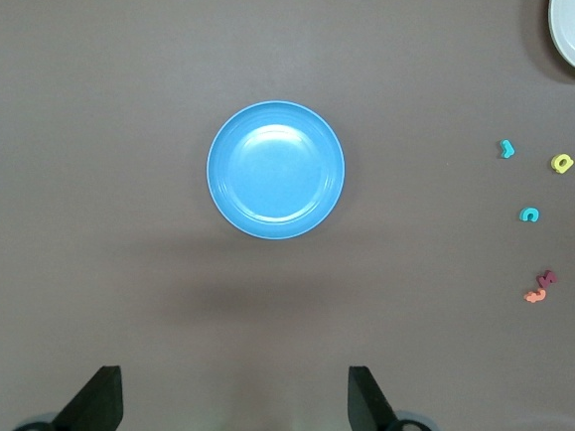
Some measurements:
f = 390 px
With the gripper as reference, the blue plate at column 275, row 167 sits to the right.
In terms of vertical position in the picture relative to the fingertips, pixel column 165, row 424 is further down.
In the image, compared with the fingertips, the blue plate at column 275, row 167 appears higher.
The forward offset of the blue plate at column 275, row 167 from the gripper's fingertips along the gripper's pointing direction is 41.4 centimetres.
